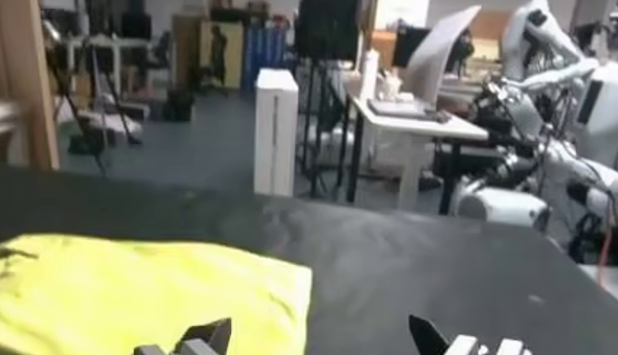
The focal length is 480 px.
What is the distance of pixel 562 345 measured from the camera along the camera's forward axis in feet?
1.46

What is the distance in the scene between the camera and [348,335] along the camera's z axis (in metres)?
0.44

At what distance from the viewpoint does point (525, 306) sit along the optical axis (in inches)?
20.08

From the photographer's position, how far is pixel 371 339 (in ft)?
1.43

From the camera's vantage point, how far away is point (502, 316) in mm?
486
